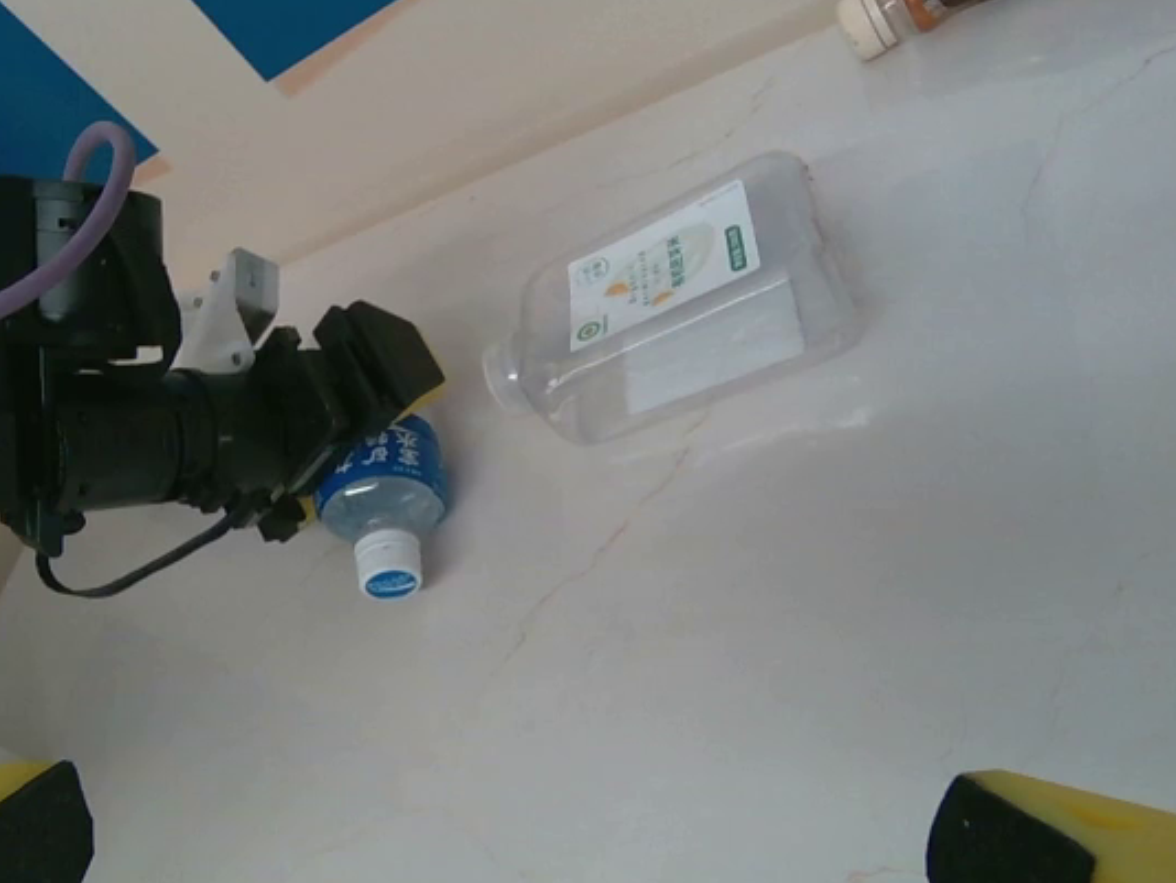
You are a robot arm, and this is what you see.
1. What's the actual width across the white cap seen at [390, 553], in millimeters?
29 mm
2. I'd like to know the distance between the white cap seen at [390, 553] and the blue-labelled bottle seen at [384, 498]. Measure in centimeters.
2.6 cm
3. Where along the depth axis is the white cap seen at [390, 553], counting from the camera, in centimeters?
40.0 cm
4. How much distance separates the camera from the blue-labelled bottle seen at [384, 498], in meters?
0.401 m
